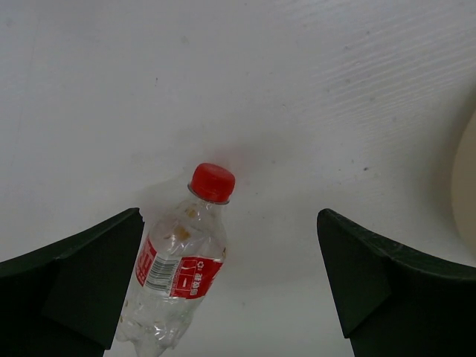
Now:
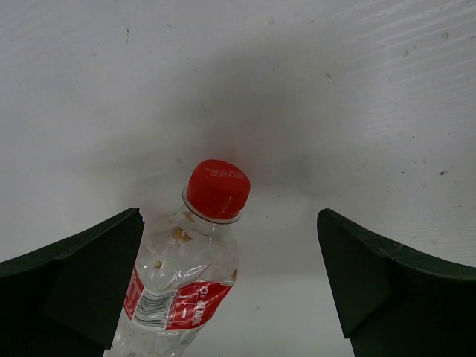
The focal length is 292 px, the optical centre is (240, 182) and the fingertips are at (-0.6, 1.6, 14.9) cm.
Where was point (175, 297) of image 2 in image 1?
[178, 267]
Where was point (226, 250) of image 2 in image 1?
[218, 228]
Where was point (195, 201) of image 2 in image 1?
[196, 187]
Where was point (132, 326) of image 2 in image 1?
[143, 293]
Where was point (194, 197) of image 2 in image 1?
[195, 185]
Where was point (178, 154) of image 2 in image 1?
[182, 163]
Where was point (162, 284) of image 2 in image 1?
[170, 250]
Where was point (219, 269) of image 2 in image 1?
[213, 244]
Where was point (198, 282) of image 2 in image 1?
[196, 257]
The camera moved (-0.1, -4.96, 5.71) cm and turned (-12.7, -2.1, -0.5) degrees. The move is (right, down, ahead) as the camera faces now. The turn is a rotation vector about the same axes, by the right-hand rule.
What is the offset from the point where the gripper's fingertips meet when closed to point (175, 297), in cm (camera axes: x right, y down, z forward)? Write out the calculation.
In image 1: (178, 267)
Lens distortion: small
Without the rotation = (178, 267) rotated by (12.7, 2.1, 0.5) degrees = (191, 199)
Disparity in y = 199 - 297 = -98 px
Pixels from centre = 199 - 182 = 17 px
Depth = (focal length * move down - pixels from centre * move ahead) / disparity = (292 * (-4.96) - 17 * 5.71) / (-98) = (-1448.32 - 97.07) / (-98) = -1545.39 / (-98) = 15.8 cm
Right of the camera = (x - centre x) * depth / focal length = (175 - 240) * 15.8 / 292 = -3.5 cm
Down from the camera = (y - centre y) * depth / focal length = (297 - 182) * 15.8 / 292 = 6.2 cm
From the fingertips = (right, down, depth) - fingertips = (-3.5, 6.2, 15.8) - (-0.6, 1.6, 14.9) = (-2.9, 4.6, 0.9) cm
Between the fingers? no
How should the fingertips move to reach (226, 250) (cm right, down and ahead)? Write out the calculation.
In image 1: (218, 228)
Lens distortion: small
Without the rotation = (218, 228) rotated by (12.7, 2.1, 0.5) degrees = (229, 163)
Disparity in y = 163 - 250 = -87 px
Pixels from centre = 163 - 182 = -19 px
Depth = (focal length * move down - pixels from centre * move ahead) / disparity = (292 * (-4.96) - (-19) * 5.71) / (-87) = (-1448.32 - (-108.49)) / (-87) = -1339.83 / (-87) = 15.4 cm
Right of the camera = (x - centre x) * depth / focal length = (226 - 240) * 15.4 / 292 = -0.7 cm
Down from the camera = (y - centre y) * depth / focal length = (250 - 182) * 15.4 / 292 = 3.6 cm
From the fingertips = (right, down, depth) - fingertips = (-0.7, 3.6, 15.4) - (-0.6, 1.6, 14.9) = (-0.1, 2.0, 0.5) cm
Between the fingers? maybe
